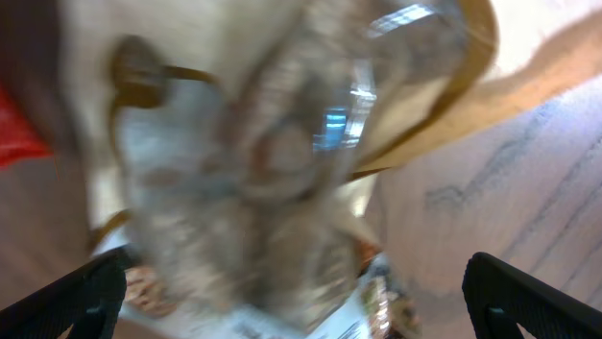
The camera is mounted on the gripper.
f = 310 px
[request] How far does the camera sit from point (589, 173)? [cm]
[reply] The camera is 11.8 cm from point (589, 173).
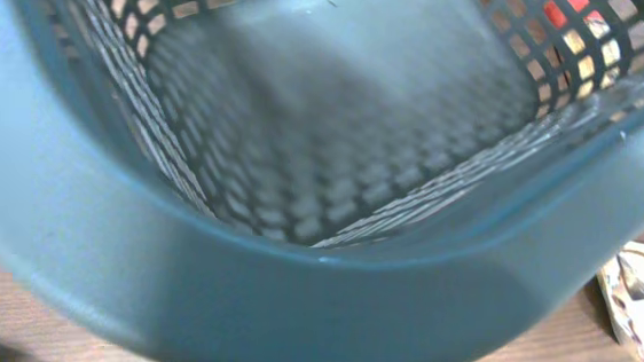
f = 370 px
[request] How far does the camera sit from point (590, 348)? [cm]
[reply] The camera is 36.1 cm from point (590, 348).
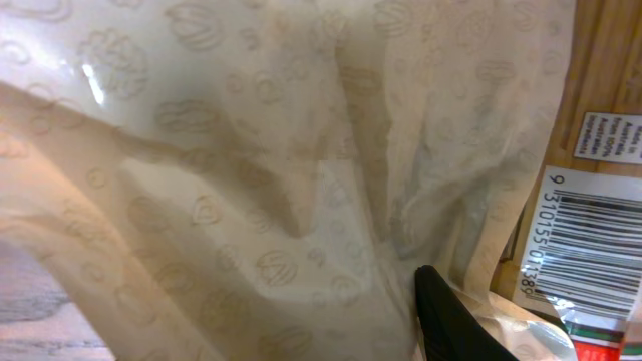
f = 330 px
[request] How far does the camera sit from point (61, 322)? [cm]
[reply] The camera is 11.3 cm from point (61, 322).
